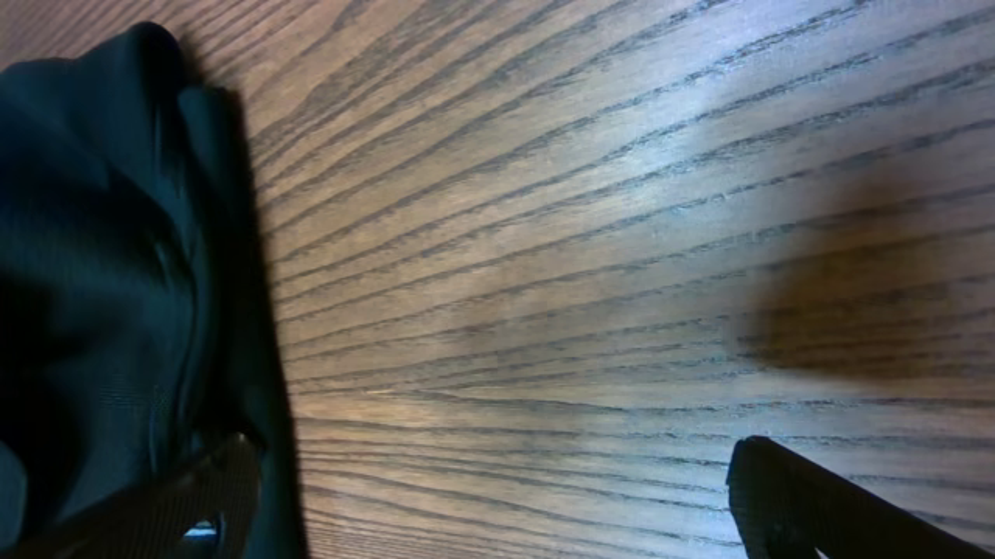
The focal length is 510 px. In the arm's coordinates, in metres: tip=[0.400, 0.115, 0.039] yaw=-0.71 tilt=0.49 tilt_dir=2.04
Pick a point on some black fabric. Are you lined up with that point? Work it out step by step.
Black fabric: pixel (140, 364)
Spot straight below the gripper: (572, 367)
Gap right in the picture: about -0.181 m
Gap up in the picture: about -0.030 m
Picture right, in the arm's axes = (cos(yaw), sin(yaw)) = (cos(-0.71), sin(-0.71)) = (0.758, -0.652)
Picture up, in the arm's axes = (-sin(yaw), cos(yaw)) = (0.652, 0.758)
Move = gap right * picture right + gap up * picture up = -0.181 * (0.758, -0.652) + (-0.030) * (0.652, 0.758) = (-0.157, 0.095) m
New position = tip + move = (0.400, 0.115) + (-0.157, 0.095) = (0.243, 0.210) m
Distance to move = sqrt((-0.157)^2 + 0.095^2) = 0.184 m
Lined up (within 0.02 m)? 0.184 >= 0.02, so no
